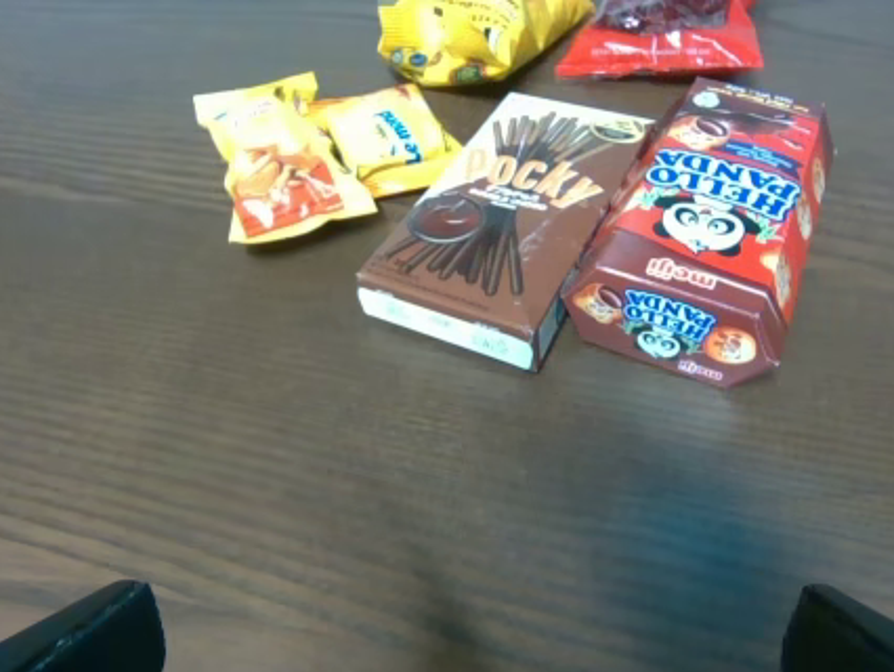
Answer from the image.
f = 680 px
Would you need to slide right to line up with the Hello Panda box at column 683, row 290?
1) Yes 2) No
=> 1)
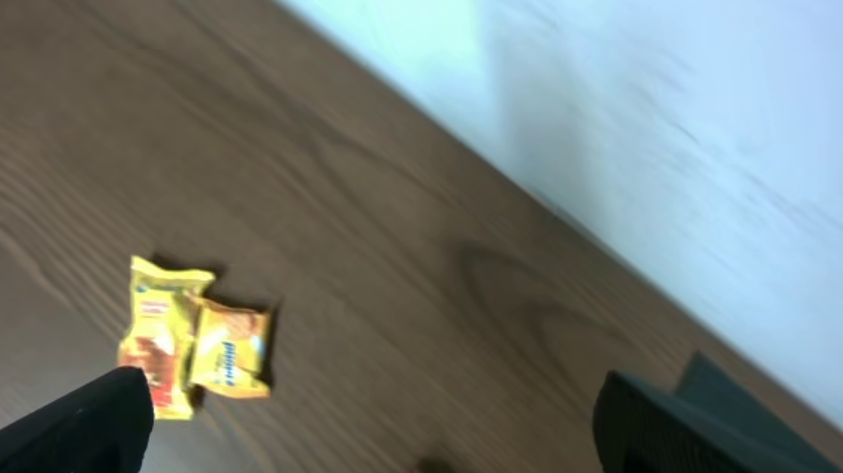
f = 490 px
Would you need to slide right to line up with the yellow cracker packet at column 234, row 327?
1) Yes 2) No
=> 2)
